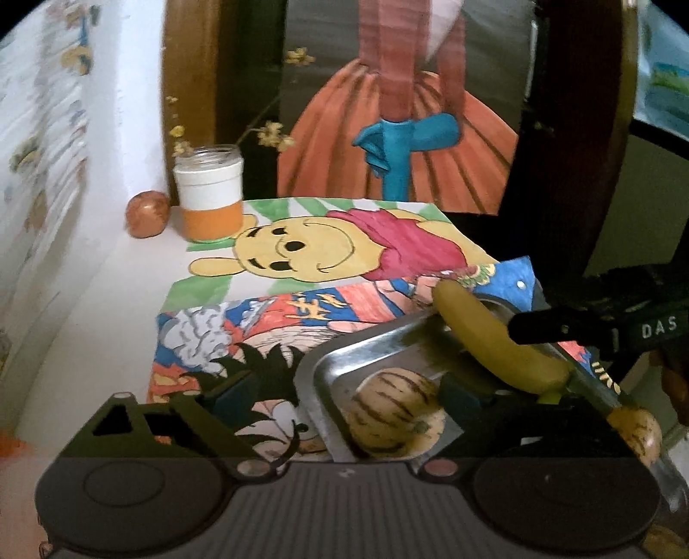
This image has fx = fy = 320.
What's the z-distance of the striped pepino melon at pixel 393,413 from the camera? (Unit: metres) approximately 0.152 m
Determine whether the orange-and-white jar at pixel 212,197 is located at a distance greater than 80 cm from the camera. no
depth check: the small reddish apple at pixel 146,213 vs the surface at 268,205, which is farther the surface at 268,205
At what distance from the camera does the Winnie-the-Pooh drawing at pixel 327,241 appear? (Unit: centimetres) approximately 37.5 cm
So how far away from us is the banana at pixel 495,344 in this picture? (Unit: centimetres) approximately 20.5 cm
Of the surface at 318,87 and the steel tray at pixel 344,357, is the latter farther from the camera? no
